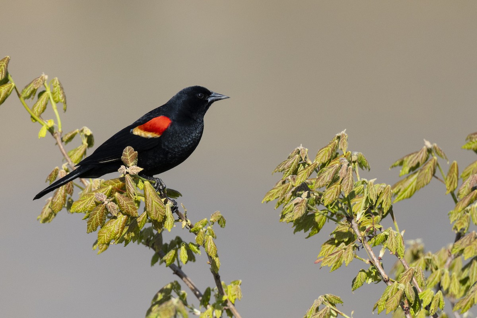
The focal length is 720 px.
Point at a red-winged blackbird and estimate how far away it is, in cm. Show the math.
Location: (152, 138)
Edges: (33, 199), (228, 97)
Apparent span = √((228 - 33)² + (199 - 97)²) = 220 px
Real span ≈ 21.5 cm
Distance from the camera = focal length × real span / apparent span = 720 × 21.5 / 220 = 70.4 cm
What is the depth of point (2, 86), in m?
0.562
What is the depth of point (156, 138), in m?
0.700
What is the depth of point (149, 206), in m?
0.491
